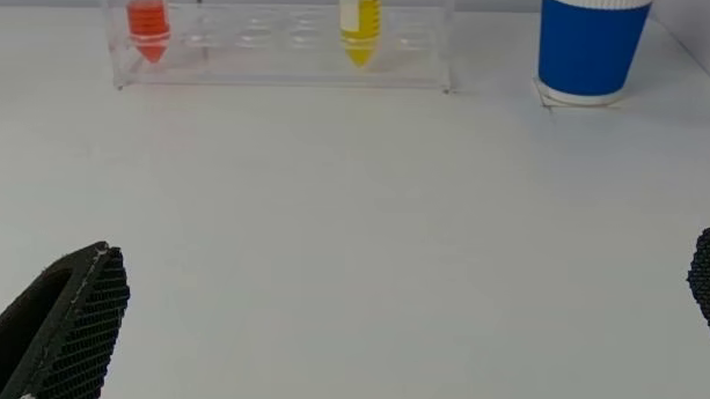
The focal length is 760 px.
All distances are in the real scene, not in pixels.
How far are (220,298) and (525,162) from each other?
21.0 cm

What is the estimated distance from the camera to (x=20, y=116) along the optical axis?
19.83 inches

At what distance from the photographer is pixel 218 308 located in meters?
0.34

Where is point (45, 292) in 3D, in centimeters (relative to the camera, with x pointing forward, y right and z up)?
(10.8, -4.5, -1.3)

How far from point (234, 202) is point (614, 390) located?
0.22 meters

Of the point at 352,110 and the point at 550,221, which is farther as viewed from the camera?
the point at 352,110

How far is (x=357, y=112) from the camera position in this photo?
512 mm

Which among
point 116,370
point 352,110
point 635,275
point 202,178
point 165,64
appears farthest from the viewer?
point 165,64

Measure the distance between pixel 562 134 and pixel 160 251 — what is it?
10.38 inches

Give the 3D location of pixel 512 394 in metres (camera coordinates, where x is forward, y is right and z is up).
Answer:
(0.293, 0.062, -0.078)

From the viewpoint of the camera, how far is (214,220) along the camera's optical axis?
399 millimetres

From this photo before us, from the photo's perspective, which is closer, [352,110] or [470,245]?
[470,245]

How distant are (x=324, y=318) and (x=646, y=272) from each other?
0.16 m

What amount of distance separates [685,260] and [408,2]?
399 mm

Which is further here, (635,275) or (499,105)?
(499,105)

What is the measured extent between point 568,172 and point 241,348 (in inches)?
9.11

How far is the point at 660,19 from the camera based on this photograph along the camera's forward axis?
0.68 meters

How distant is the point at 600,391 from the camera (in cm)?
29.5

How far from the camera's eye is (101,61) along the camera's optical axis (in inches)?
22.95

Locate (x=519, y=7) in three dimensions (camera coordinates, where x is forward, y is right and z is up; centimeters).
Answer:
(70.4, 14.8, 17.0)

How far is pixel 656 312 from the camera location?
337mm

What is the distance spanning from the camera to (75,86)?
0.55 metres

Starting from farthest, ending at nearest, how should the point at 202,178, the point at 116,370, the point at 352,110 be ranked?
the point at 352,110 > the point at 202,178 > the point at 116,370
